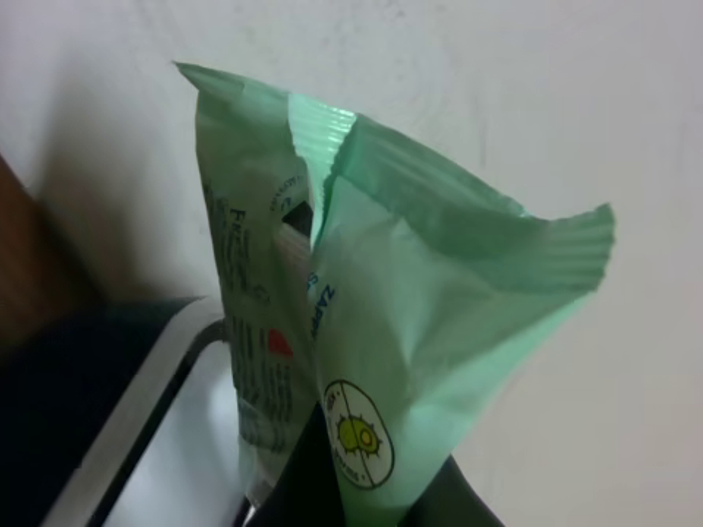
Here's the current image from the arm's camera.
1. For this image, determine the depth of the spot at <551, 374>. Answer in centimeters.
24.9
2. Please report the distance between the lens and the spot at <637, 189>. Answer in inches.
7.3
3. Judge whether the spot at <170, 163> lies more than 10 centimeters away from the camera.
Yes.
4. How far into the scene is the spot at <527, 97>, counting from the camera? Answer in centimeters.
16.8
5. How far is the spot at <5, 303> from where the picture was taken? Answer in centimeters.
18.2
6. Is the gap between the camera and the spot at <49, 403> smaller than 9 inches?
Yes.
